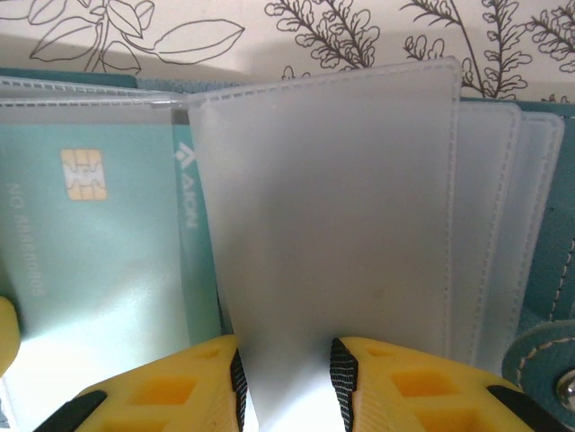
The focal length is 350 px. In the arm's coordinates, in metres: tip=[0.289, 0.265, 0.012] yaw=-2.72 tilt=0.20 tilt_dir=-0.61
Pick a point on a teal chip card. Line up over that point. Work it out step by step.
Teal chip card: at (91, 234)
Spot straight below the gripper: (294, 349)
Offset right in the image: about -0.045 m
Offset up in the image: about 0.034 m
Image right, in the arm's axes = (cos(yaw), sin(yaw)) = (cos(-2.72), sin(-2.72)) = (-0.912, -0.409)
Image up, in the arm's axes = (-sin(yaw), cos(yaw)) = (0.409, -0.912)
Move = offset right * image right + offset up * image up = -0.045 * (-0.912, -0.409) + 0.034 * (0.409, -0.912) = (0.055, -0.013) m
Target = tip + move = (0.289, 0.265) + (0.055, -0.013) = (0.344, 0.252) m
Distance to move = sqrt(0.055^2 + (-0.013)^2) = 0.057 m
Lined up already (within 0.02 m)? 0.057 >= 0.02, so no
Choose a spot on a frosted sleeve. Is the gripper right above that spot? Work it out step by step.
Frosted sleeve: at (331, 199)
Spot straight below the gripper: (294, 349)
Offset right in the image: about 0.008 m
Offset up in the image: about 0.043 m
Image right, in the arm's axes = (cos(yaw), sin(yaw)) = (cos(-2.72), sin(-2.72)) = (-0.912, -0.409)
Image up, in the arm's axes = (-sin(yaw), cos(yaw)) = (0.409, -0.912)
Move = offset right * image right + offset up * image up = 0.008 * (-0.912, -0.409) + 0.043 * (0.409, -0.912) = (0.010, -0.042) m
Target = tip + move = (0.289, 0.265) + (0.010, -0.042) = (0.299, 0.223) m
Distance to move = sqrt(0.010^2 + (-0.042)^2) = 0.043 m
Lined up (within 0.02 m)? 0.043 >= 0.02, so no
